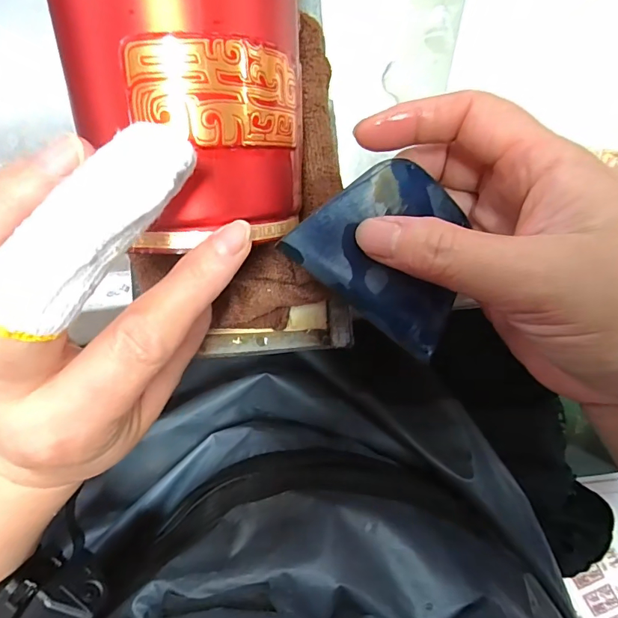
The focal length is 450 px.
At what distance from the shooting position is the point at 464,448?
29.7 centimetres

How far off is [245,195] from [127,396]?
0.259 feet

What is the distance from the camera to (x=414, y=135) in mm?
170

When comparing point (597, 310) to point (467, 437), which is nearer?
point (597, 310)

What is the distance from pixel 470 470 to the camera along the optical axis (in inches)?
11.32

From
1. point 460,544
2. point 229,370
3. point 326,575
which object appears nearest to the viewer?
point 326,575

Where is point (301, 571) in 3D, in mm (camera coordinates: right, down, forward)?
(-3, 126, 213)

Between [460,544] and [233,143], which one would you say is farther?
[460,544]

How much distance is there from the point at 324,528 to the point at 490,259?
6.47 inches

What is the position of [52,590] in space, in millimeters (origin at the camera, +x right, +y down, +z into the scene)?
(-123, 135, 214)

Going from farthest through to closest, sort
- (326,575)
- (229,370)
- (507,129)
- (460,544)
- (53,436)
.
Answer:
(229,370) > (460,544) > (326,575) > (507,129) > (53,436)

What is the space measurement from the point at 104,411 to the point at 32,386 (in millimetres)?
21

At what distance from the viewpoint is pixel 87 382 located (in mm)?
128

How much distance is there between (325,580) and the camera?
0.208 meters

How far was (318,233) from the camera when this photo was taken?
0.529 feet

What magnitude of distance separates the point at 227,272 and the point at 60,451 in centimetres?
7.4

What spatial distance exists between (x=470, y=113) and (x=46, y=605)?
283 mm

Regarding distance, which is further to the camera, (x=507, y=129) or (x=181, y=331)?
(x=507, y=129)

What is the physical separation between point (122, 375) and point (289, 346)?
10.9 cm

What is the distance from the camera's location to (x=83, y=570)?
8.98 inches

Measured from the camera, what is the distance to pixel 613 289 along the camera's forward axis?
0.425ft

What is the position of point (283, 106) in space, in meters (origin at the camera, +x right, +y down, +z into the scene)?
(-0.009, -0.067, 0.147)

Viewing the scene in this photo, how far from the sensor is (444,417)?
303 millimetres
